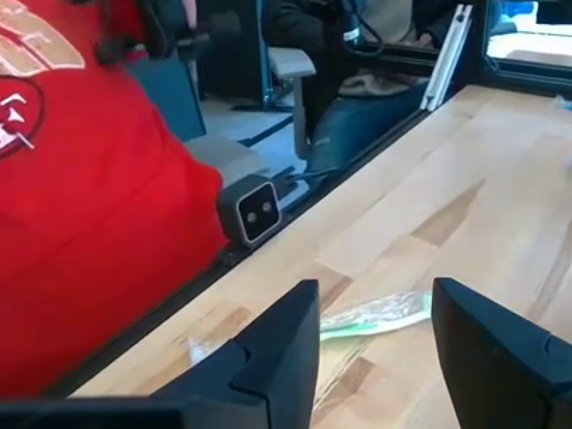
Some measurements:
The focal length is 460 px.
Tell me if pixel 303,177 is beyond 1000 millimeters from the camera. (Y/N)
N
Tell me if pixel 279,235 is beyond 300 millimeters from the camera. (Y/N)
Y
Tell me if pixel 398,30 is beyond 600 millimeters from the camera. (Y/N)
Y
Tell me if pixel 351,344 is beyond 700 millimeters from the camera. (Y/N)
N
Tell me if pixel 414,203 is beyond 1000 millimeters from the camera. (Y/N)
N
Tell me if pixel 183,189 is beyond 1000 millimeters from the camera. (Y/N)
N
